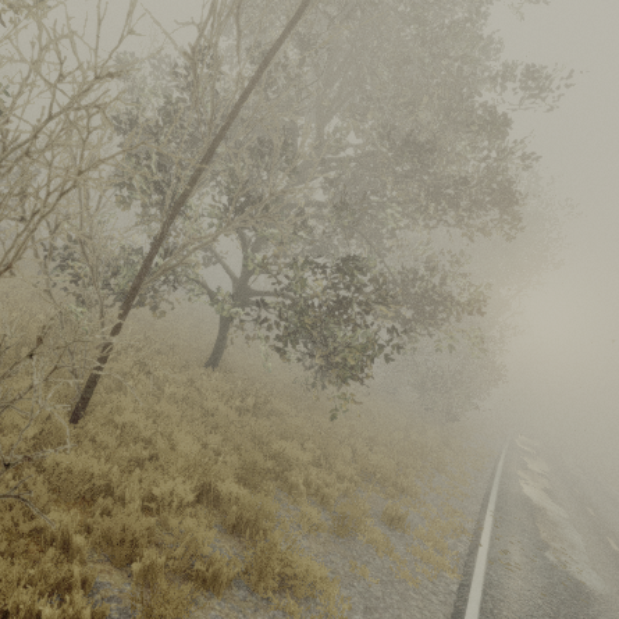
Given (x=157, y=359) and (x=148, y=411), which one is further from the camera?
(x=157, y=359)

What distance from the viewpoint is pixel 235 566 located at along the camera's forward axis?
5.76 m

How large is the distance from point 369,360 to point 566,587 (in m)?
6.09

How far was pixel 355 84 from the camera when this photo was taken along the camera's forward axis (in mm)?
14847

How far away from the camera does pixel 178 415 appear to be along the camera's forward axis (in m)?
9.09

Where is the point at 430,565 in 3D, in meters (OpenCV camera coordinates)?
(2.15, 4.66, 8.58)

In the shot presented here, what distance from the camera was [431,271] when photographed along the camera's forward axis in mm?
12519

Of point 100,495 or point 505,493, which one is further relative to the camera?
point 505,493

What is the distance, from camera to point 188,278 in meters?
12.9

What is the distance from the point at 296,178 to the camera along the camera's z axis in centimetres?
1480

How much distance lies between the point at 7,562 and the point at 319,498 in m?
6.12

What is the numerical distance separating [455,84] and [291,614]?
1350 centimetres

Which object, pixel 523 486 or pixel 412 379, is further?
pixel 412 379

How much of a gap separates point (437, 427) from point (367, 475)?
1418 cm

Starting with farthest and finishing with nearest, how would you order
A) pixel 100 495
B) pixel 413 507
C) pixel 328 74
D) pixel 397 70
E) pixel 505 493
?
pixel 505 493 > pixel 328 74 > pixel 397 70 > pixel 413 507 > pixel 100 495

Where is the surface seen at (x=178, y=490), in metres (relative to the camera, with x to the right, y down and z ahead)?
(-1.84, 2.50, 6.08)

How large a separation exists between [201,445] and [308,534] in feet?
8.15

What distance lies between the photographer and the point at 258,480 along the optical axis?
330 inches

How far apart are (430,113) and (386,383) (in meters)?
19.5

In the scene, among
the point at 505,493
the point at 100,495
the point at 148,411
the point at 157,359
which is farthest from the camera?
the point at 505,493

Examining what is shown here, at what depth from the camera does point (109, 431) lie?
24.0ft

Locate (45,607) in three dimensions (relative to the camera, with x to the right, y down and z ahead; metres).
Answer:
(-2.21, 2.48, 3.57)
